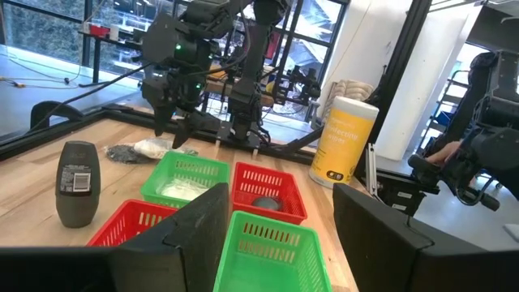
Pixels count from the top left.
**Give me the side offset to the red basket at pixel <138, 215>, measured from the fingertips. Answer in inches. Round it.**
6 in left, more or less.

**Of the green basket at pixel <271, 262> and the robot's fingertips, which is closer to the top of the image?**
The robot's fingertips are nearer the top of the image than the green basket at pixel <271, 262>.

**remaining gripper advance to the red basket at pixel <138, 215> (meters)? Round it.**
About 0.17 m, forward only.

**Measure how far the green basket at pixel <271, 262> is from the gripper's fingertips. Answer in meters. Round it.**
It measures 0.28 m.

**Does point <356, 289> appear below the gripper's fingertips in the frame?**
Yes.

